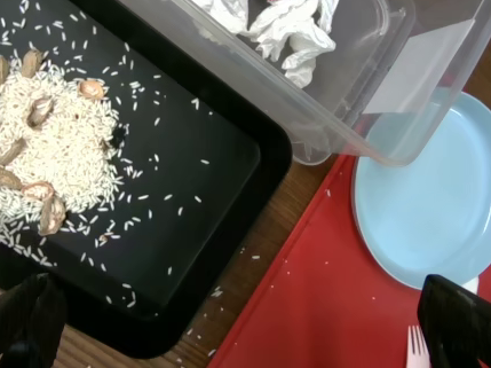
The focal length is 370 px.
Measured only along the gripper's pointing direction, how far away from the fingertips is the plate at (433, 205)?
23.0 cm
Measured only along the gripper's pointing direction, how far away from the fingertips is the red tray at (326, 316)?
16.2 cm
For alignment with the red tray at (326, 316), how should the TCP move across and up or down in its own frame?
7.5 cm right, then 19.3 cm down
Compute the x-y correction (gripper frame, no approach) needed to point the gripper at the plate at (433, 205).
18.3 cm right, then 12.1 cm down
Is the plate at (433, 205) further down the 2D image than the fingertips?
no
